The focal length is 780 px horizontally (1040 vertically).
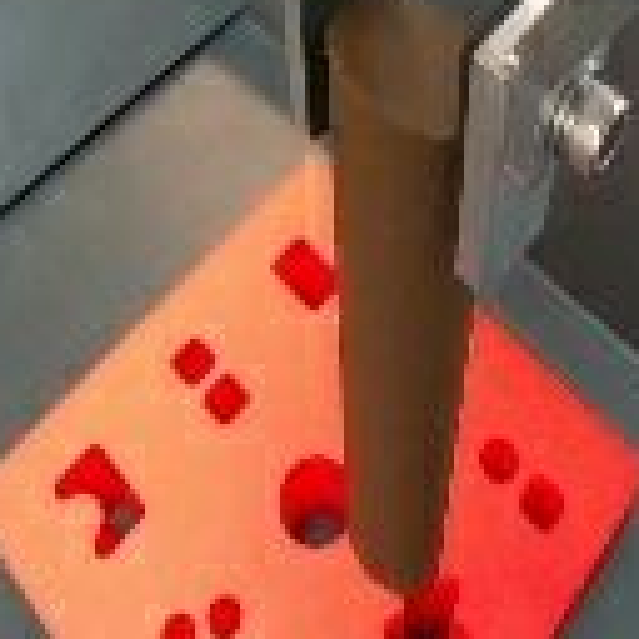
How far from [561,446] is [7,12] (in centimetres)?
39.9

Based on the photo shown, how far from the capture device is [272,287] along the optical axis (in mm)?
414

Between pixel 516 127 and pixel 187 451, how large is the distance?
11.24 inches

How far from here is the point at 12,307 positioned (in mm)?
478

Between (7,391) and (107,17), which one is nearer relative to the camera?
(7,391)

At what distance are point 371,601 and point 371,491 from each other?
0.138 meters

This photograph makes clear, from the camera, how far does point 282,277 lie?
431 millimetres

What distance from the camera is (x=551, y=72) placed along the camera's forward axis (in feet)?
0.352

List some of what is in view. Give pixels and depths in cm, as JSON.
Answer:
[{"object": "peg", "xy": [396, 386], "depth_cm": 17.4}]

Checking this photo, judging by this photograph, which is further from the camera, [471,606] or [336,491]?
[336,491]

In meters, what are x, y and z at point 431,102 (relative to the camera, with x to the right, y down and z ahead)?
(0.019, -0.028, 0.131)

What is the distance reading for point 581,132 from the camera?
0.355 feet

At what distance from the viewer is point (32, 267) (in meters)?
0.491

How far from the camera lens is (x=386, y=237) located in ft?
0.475

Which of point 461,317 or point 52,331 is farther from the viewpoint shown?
point 52,331

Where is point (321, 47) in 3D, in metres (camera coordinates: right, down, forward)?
(0.001, -0.038, 0.146)

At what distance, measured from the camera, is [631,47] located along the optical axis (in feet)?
1.269

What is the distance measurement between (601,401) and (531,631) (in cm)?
14.0
